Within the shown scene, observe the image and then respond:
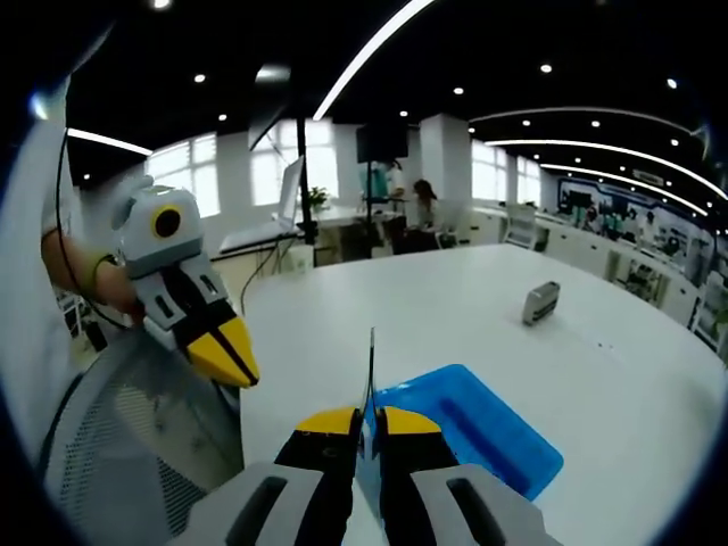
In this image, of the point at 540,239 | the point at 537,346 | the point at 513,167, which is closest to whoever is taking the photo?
the point at 537,346

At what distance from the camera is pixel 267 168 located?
3503 millimetres

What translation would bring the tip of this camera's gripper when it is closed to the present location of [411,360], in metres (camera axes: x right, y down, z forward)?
(0.060, 0.037, 0.211)

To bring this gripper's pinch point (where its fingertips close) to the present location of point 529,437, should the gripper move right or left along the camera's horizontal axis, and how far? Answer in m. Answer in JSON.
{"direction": "right", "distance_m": 0.139}

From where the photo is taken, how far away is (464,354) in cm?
33.6

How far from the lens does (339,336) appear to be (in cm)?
39.9

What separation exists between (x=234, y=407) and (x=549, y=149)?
660.3cm

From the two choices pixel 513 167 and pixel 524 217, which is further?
pixel 513 167

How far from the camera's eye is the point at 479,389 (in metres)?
0.210

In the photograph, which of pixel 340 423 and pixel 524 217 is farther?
pixel 524 217

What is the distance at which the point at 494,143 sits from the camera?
4.079 m

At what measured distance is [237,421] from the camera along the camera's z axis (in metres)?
0.231

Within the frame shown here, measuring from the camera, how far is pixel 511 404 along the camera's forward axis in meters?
0.236

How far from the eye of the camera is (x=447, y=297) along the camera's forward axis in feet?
1.701

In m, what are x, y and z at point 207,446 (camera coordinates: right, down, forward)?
(-0.162, 0.157, 0.167)

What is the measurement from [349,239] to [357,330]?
254.5 cm

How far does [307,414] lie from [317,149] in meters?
4.432

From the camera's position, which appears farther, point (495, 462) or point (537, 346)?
point (537, 346)

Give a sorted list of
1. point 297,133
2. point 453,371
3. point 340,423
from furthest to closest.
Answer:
point 297,133, point 453,371, point 340,423

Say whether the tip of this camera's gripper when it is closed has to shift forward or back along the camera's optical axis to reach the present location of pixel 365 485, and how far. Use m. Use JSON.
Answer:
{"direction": "forward", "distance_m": 0.042}

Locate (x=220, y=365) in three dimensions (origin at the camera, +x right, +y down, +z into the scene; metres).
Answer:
(-0.093, 0.046, 0.127)

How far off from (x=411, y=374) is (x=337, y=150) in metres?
4.450

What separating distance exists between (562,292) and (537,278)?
0.111 metres

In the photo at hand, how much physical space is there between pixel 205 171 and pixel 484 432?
15.378 feet

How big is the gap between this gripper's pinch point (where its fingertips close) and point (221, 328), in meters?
0.114

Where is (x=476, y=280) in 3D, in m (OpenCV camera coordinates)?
(0.298, -0.032, 0.608)

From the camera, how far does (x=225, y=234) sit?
3638 millimetres
